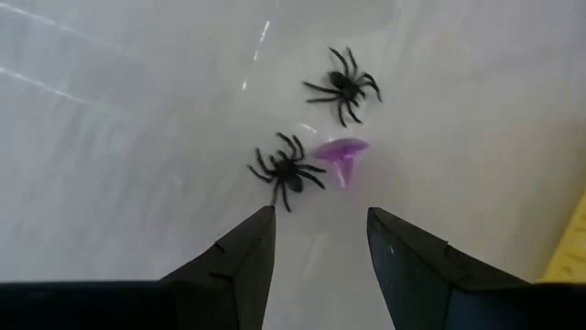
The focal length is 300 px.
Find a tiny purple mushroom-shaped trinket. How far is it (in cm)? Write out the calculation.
Pixel: (341, 153)
Endpoints: (332, 165), (360, 139)
Size in pixels = sqrt((360 - 332)**2 + (165 - 139)**2) = 38 px
Real size ~ 1.8 cm
Distance from the camera = focal length * real size / size in pixels = 300 * 1.8 / 38 = 14.2 cm
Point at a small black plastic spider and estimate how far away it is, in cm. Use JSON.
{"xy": [286, 171], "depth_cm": 13.0}
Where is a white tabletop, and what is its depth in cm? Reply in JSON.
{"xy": [120, 128], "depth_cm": 11.9}
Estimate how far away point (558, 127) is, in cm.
15.2
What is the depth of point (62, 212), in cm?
11.9
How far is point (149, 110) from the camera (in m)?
0.120
